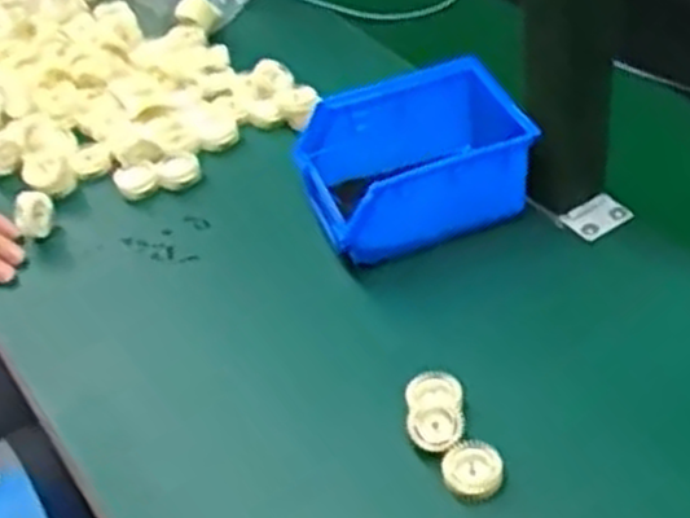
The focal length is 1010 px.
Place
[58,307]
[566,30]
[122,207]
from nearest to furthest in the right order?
1. [566,30]
2. [58,307]
3. [122,207]

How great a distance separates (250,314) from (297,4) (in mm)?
361

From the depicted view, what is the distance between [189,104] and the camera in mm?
812

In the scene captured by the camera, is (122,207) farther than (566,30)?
Yes

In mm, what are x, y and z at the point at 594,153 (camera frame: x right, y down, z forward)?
(166, -70, 662)

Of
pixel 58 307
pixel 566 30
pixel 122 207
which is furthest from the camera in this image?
pixel 122 207

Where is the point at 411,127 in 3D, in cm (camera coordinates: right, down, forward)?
(4.7, -9.2, 71.2)

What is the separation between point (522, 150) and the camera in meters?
0.638

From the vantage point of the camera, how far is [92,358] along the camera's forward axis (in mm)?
651

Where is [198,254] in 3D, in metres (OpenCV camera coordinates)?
(-0.100, -0.002, 0.708)

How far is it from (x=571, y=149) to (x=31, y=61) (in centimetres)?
46.2

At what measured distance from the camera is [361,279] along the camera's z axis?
2.229 feet

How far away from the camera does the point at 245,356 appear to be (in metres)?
0.665

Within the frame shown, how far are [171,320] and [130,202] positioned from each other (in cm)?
11.7

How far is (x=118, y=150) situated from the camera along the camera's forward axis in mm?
777

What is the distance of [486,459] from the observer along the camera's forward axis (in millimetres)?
536

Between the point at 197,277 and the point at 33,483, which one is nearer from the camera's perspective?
the point at 197,277

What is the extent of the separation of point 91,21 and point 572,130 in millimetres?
458

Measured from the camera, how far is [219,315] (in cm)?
67.9

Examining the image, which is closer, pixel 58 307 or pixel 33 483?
pixel 58 307

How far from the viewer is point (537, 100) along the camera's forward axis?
0.635 m

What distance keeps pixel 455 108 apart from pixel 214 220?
187 mm

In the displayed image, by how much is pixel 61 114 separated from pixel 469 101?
0.320 m
